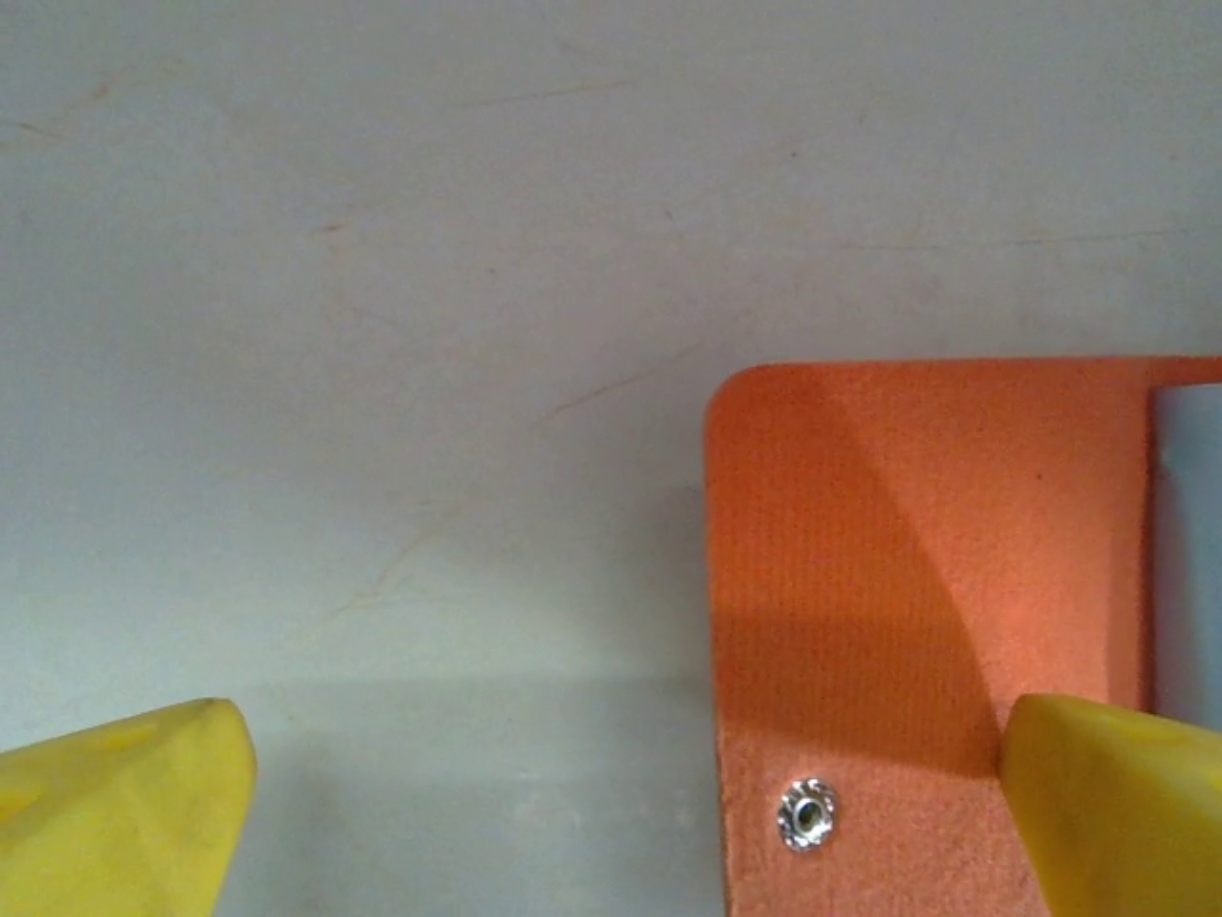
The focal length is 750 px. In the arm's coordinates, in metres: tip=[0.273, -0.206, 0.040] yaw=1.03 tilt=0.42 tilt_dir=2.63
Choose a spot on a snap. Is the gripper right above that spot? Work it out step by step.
Snap: pixel (810, 816)
Going straight down, the gripper lands at: (626, 673)
Gap right in the image ≈ 0.024 m
Gap up in the image ≈ -0.010 m
Image right, in the arm's axes = (cos(yaw), sin(yaw)) = (cos(1.03), sin(1.03)) = (0.515, 0.857)
Image up, in the arm's axes = (-sin(yaw), cos(yaw)) = (-0.857, 0.515)
Move = gap right · image right + gap up · image up = 0.024 · (0.515, 0.857) + (-0.010) · (-0.857, 0.515) = (0.021, 0.015) m
New position = tip + move = (0.273, -0.206) + (0.021, 0.015) = (0.294, -0.191) m
Distance to move = √(0.021² + 0.015²) = 0.026 m
Lined up (within 0.02 m)? 0.026 ≥ 0.02, so no
